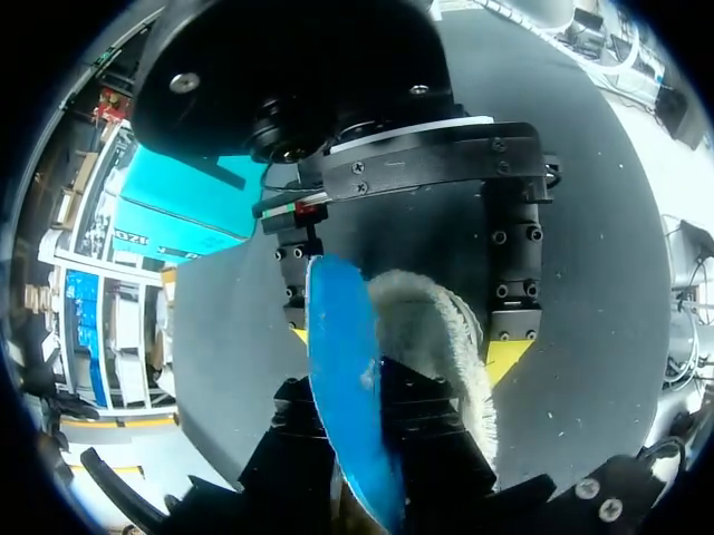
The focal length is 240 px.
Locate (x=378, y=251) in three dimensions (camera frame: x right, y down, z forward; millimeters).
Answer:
(16, -11, 183)

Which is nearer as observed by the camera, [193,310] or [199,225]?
[199,225]

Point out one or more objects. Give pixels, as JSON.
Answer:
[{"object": "blue insole", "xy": [347, 379]}]

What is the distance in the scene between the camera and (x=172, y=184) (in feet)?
0.526

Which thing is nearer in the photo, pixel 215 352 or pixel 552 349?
pixel 552 349

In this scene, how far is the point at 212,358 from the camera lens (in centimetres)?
24.2

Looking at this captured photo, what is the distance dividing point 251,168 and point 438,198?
0.224 metres

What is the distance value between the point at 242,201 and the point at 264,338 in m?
0.156

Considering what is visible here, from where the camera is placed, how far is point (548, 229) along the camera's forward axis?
127 millimetres

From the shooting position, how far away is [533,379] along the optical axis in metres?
0.104

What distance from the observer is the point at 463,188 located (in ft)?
0.546

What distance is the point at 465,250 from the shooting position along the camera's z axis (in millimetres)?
152

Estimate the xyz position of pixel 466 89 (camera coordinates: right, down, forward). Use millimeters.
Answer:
(128, -207, 198)

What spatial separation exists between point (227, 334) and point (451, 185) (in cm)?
27.9

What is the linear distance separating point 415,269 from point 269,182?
9.00 inches

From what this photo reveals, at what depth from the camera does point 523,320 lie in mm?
88

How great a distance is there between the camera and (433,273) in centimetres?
15.8
